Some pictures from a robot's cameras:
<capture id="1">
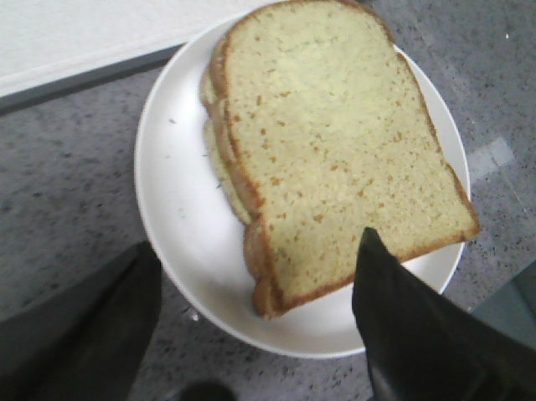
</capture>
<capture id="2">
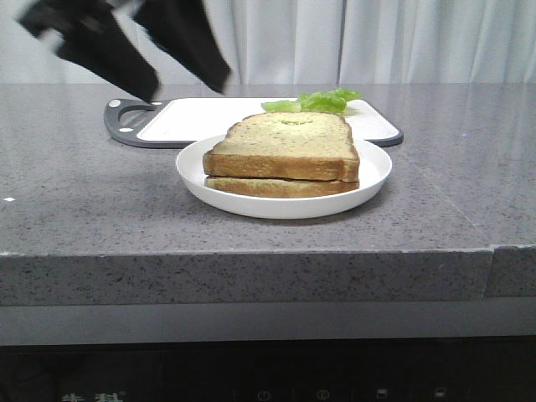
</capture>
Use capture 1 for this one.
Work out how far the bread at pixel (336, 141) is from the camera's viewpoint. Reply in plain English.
7.6in.
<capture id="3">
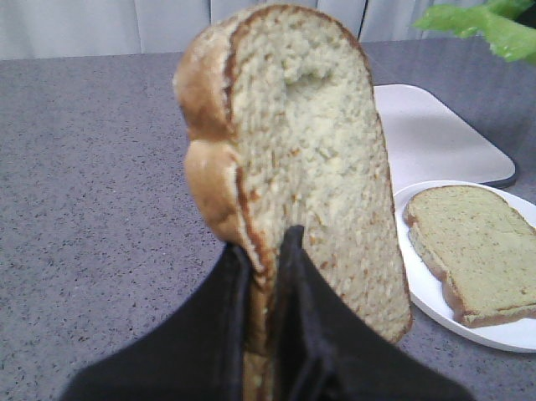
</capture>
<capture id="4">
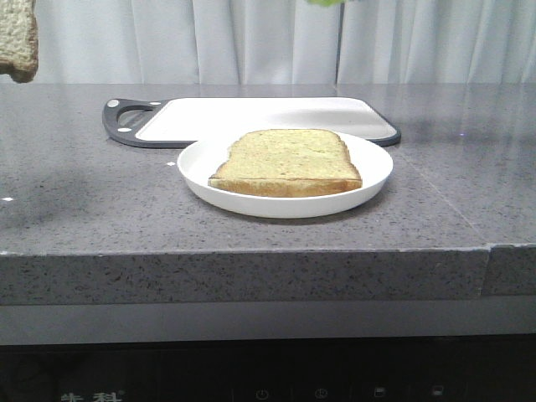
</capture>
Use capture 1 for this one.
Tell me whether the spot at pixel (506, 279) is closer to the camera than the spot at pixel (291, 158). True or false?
false
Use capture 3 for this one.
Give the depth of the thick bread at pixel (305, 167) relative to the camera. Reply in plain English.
It's about 5.1in away.
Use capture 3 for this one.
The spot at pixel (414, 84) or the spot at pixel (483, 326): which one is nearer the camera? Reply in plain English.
That would be the spot at pixel (483, 326).
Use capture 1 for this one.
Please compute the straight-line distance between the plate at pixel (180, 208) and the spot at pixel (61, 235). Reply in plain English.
approx 2.1in
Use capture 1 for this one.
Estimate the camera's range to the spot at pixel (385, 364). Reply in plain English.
Approximately 3.6in.
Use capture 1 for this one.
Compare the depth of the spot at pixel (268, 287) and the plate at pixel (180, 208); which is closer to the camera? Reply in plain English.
Going with the spot at pixel (268, 287).
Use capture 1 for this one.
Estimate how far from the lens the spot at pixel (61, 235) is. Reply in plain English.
Somewhere near 7.3in.
